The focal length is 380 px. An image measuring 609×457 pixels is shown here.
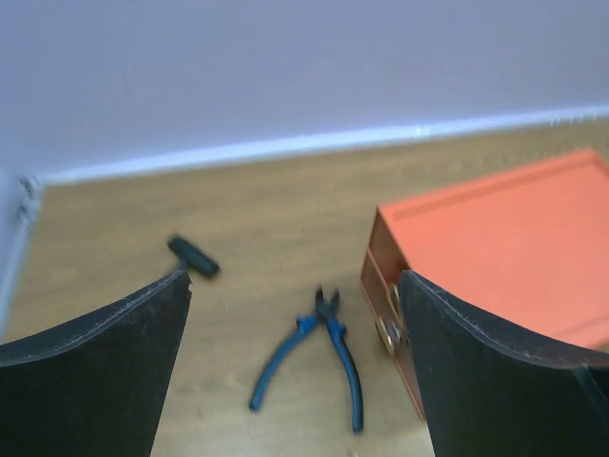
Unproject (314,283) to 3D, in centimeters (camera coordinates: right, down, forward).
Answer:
(1.2, 6.5, 45.2)

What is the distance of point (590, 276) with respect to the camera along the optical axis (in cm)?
29.4

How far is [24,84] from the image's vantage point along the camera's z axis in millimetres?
445

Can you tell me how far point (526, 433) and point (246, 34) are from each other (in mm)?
469

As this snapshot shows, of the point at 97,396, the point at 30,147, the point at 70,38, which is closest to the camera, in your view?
the point at 97,396

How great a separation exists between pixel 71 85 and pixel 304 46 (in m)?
0.29

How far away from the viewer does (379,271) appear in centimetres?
37.4

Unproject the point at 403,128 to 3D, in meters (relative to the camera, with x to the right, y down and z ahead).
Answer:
(0.157, -0.158, 0.597)

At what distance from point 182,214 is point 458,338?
46.9cm

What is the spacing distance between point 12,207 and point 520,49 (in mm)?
738

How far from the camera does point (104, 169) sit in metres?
0.56

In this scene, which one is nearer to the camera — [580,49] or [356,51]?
[356,51]

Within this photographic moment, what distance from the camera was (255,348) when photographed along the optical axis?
410 mm

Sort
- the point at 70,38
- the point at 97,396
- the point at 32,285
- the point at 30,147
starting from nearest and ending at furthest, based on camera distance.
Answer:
1. the point at 97,396
2. the point at 70,38
3. the point at 32,285
4. the point at 30,147

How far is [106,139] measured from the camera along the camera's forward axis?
20.84 inches

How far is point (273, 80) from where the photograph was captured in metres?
0.50

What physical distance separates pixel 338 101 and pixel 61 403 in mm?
524

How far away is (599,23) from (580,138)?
0.16 metres

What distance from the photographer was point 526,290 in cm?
28.6

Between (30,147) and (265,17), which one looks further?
(30,147)

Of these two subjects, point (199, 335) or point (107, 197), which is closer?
point (199, 335)

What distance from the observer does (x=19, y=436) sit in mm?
65

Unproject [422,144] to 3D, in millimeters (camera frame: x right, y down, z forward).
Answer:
(184, -129, 585)
